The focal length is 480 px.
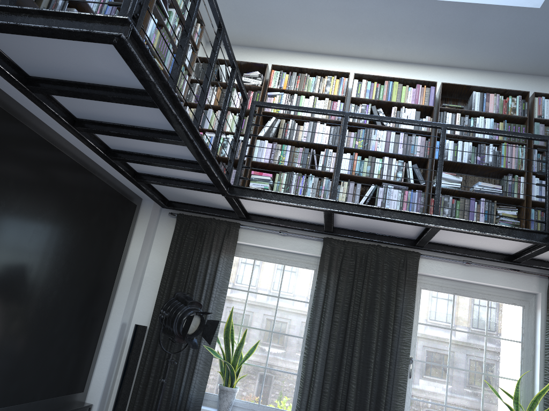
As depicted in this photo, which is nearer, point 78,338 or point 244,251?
point 78,338

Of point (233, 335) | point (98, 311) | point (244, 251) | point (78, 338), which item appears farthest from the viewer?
point (244, 251)

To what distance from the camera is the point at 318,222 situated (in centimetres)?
472

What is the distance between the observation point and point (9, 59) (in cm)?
254

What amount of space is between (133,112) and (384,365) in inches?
121

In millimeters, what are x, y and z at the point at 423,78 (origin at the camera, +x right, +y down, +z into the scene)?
(1653, -1193, 5260)

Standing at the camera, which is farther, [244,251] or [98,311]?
[244,251]

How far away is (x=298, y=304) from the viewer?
4782 mm

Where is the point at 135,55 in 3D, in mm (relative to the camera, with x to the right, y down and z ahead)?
(-615, -580, 2108)

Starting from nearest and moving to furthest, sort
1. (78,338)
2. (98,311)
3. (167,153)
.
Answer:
(167,153) < (78,338) < (98,311)

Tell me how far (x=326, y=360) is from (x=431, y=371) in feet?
3.34

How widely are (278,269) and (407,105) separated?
84.8 inches

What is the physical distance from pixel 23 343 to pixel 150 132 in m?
1.74

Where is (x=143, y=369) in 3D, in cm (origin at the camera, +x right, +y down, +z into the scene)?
(-124, 173, 449)

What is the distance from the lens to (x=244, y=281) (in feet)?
16.1

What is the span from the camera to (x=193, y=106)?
5219mm

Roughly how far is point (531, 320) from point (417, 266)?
3.82 feet

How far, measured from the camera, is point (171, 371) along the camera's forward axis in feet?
14.6

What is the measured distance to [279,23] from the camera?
5.10 metres

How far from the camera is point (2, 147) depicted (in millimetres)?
2850

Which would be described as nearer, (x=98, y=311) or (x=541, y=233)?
(x=541, y=233)

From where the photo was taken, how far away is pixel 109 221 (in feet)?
14.0

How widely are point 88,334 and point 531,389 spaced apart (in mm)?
4006
